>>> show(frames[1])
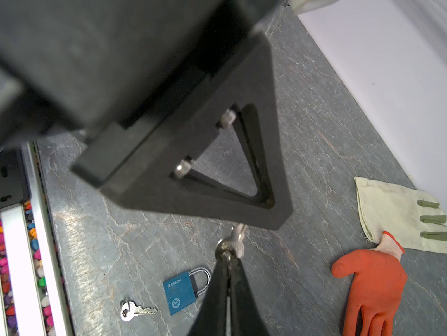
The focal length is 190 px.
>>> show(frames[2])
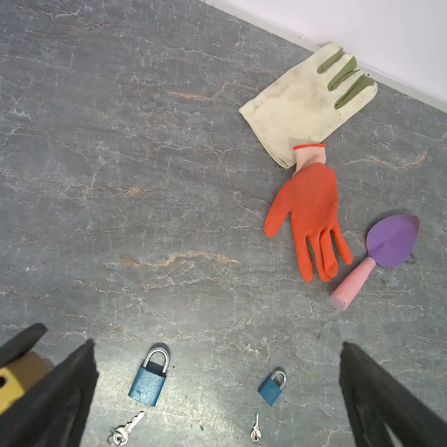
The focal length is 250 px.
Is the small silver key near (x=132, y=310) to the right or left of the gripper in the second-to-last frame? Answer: left
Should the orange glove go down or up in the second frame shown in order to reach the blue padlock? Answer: down
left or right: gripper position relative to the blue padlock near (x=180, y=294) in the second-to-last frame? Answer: right
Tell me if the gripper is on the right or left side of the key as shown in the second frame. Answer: left
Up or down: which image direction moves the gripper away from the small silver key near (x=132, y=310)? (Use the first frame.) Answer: up
